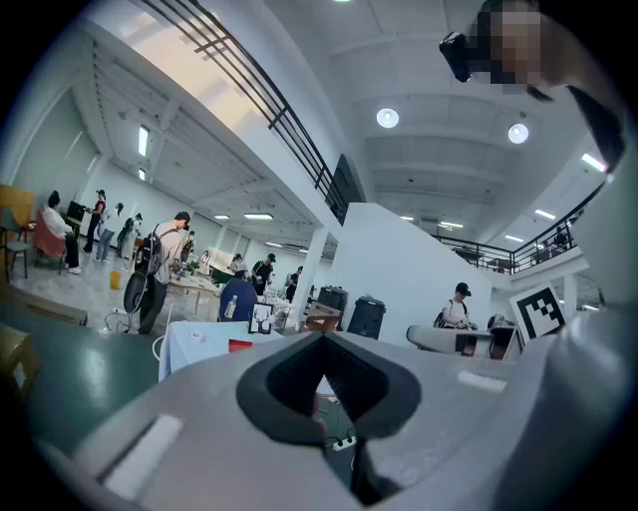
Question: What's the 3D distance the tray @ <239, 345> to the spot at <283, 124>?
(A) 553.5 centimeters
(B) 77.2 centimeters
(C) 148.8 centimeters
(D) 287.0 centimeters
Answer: (D) 287.0 centimeters

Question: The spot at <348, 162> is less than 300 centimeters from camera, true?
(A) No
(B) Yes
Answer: (A) No

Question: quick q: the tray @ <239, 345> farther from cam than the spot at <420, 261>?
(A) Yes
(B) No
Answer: (B) No

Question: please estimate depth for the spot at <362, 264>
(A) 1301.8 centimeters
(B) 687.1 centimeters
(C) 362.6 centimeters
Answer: (C) 362.6 centimeters

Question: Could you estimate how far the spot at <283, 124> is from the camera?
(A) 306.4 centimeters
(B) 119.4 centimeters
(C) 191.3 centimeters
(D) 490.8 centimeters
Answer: (C) 191.3 centimeters

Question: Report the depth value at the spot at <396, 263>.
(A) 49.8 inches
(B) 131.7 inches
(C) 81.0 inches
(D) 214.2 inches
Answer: (B) 131.7 inches

